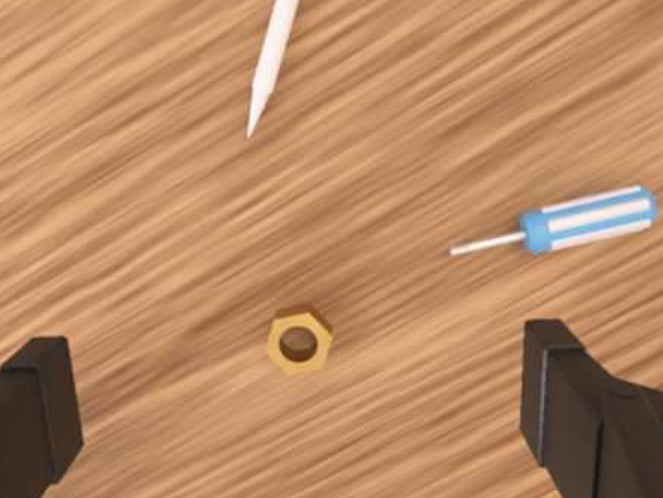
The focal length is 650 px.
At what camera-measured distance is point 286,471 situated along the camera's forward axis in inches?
15.03

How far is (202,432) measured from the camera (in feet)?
1.230

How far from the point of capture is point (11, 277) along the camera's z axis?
35.2 centimetres

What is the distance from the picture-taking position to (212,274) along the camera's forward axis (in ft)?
1.155

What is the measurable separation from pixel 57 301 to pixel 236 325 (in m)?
0.097

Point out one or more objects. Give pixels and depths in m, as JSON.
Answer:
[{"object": "nut", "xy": [293, 355], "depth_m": 0.355}, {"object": "screwdriver", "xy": [578, 221], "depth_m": 0.323}, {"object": "pen", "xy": [277, 36], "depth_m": 0.313}]

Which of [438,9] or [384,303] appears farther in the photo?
[384,303]

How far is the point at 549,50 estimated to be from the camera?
12.81 inches

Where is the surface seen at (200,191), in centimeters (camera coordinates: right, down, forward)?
(-6.8, -3.0, 34.1)

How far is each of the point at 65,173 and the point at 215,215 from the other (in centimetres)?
8.0

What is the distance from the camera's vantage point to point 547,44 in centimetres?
32.5

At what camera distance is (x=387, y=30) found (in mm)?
323

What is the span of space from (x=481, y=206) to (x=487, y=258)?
0.028 metres

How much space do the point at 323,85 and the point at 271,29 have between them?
0.037m

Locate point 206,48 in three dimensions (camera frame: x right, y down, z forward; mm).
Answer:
(-62, -99, 324)

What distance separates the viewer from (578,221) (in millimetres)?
323

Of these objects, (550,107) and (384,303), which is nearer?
(550,107)
